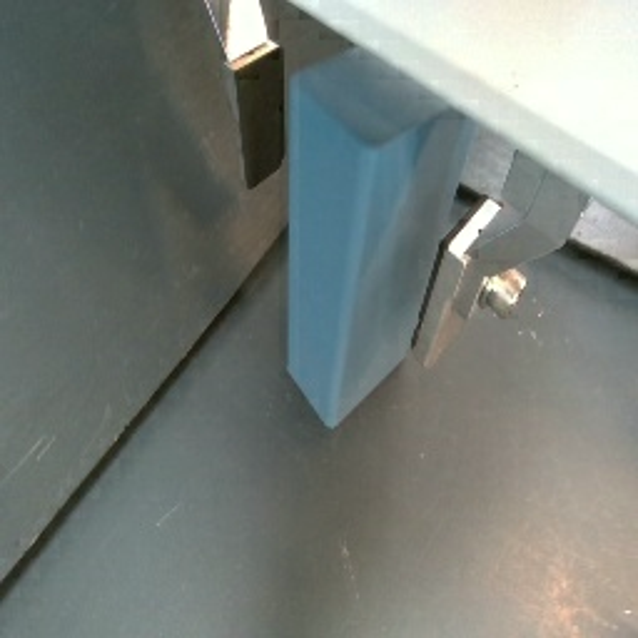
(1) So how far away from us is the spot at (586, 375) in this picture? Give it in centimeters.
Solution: 18.5 cm
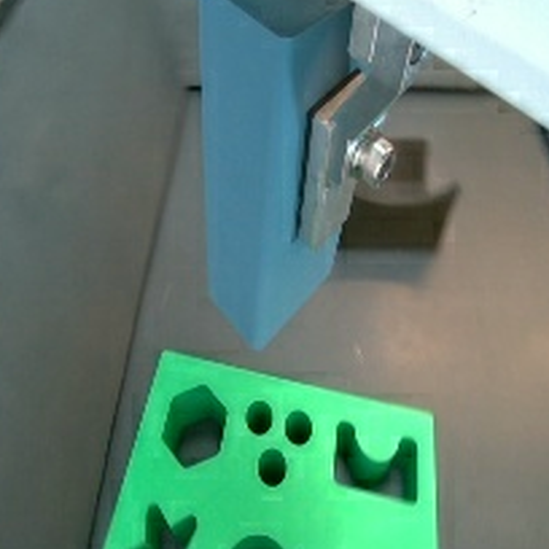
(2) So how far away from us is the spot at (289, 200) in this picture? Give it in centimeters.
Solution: 13.1 cm
